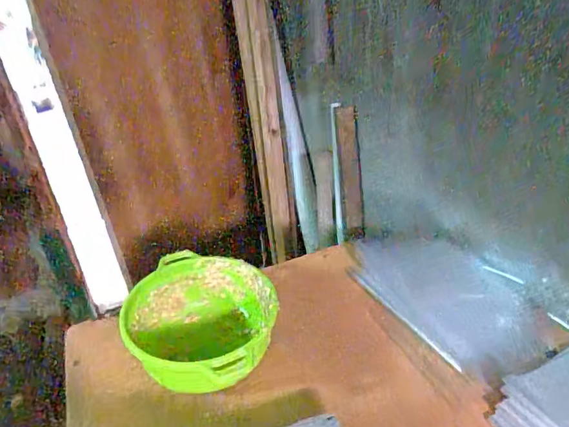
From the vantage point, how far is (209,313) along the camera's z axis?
2.377 ft

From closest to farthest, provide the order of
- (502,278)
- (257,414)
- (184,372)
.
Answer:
(184,372) < (257,414) < (502,278)

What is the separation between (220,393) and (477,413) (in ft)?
1.114

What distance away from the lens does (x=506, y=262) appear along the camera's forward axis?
80.2 centimetres

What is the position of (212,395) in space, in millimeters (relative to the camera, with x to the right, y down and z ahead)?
(-99, 250, 621)

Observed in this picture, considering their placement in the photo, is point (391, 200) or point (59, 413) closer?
point (59, 413)

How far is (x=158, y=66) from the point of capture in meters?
0.538

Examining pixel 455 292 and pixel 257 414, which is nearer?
pixel 257 414

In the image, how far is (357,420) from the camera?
58.6 centimetres

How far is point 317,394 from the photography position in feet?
2.056

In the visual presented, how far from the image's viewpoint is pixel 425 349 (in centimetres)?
67.3

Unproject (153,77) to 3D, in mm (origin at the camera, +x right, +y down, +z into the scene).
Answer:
(-166, -173, 572)

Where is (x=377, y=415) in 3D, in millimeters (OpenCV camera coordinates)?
(122, 264, 592)

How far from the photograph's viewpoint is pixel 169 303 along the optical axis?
69.5cm

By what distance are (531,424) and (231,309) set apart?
44.3 cm

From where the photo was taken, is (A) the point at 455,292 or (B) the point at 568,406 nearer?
(B) the point at 568,406

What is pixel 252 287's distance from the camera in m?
0.693

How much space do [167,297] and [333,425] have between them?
0.311 meters

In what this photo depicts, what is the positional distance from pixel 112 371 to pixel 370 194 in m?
0.845

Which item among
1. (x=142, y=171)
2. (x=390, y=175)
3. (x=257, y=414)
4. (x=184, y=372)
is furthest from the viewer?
(x=390, y=175)

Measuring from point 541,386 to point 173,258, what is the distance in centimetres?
54.7

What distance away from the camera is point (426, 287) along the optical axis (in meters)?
0.853

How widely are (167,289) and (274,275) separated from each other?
20.6cm
